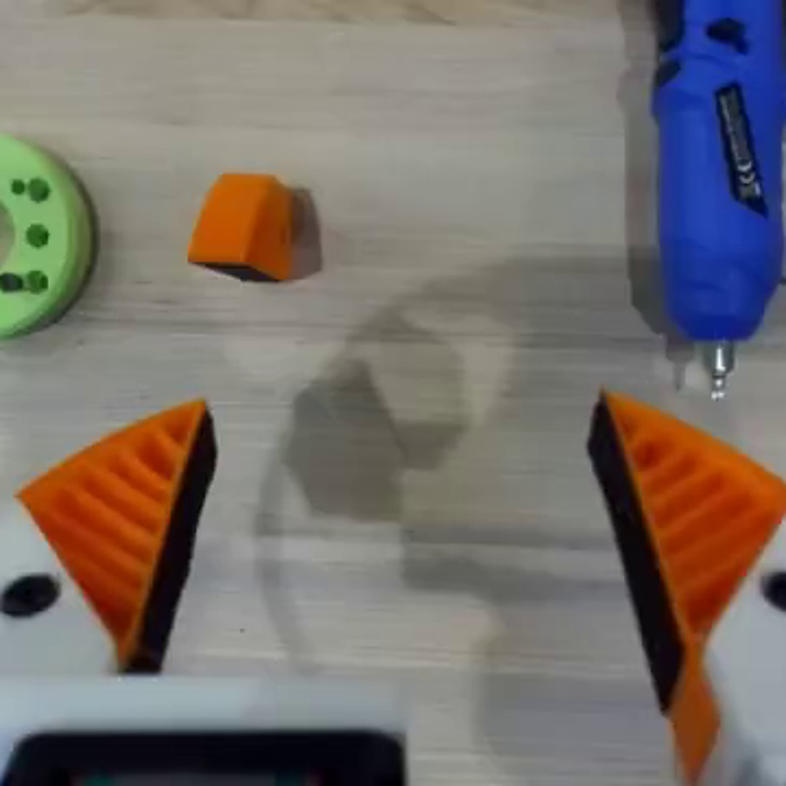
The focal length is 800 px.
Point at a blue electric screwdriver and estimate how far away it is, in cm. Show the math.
Position in the image: (725, 94)
Edge pixels: (660, 199), (780, 199)
Span in pixels = 780 - 660 = 120 px
Physical span: about 4.4 cm
Depth = focal length * physical span / span in pixels = 800 * 4.4 / 120 = 29.3 cm
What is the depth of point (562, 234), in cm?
34.6
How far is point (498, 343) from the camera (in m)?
0.350
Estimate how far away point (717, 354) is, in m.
0.325
